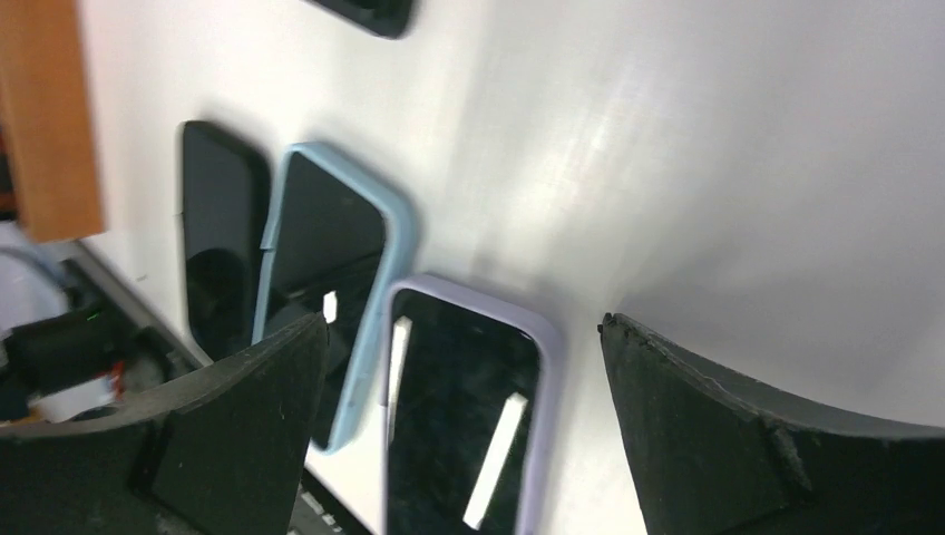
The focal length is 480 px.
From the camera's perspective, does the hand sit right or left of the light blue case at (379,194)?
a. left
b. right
b.

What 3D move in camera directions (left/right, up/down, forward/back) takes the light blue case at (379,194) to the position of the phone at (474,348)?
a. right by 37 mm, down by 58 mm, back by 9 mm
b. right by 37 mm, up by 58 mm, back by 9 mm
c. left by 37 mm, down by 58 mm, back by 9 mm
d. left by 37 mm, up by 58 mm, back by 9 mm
a.

